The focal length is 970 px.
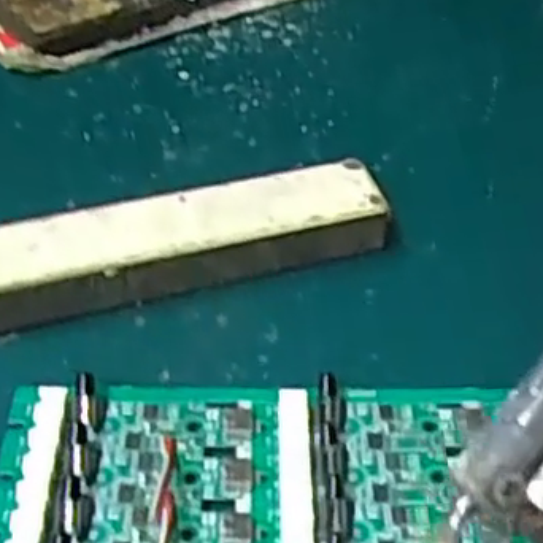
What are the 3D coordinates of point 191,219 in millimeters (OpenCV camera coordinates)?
(-24, -16, 298)

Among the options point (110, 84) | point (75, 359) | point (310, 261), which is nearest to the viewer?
point (75, 359)

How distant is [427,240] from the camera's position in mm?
320

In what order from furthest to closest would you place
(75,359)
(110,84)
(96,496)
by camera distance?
(110,84), (75,359), (96,496)

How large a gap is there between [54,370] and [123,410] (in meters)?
0.025

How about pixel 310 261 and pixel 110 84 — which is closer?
pixel 310 261

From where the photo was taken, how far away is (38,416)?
0.255 metres

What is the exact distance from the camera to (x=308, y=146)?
0.354 metres

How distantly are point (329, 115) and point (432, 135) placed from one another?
0.040m

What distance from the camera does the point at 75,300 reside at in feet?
0.933

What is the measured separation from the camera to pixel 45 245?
0.286 m

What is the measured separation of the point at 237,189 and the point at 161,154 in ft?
0.163

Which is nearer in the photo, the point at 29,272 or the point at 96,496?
the point at 96,496

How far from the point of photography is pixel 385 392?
269 millimetres

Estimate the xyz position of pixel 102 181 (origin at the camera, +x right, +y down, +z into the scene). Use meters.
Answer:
(-0.058, -0.031, 0.336)

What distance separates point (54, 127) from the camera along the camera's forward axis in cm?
35.3

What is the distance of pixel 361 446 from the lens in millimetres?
256

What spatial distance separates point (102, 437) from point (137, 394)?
1.6cm

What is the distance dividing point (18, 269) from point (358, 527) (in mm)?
120

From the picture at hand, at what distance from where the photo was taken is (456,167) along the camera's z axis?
0.349 metres

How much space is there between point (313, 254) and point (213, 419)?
69 mm

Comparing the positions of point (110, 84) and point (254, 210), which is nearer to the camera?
point (254, 210)

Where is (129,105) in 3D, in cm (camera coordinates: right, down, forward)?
(-5.3, -6.2, 36.5)
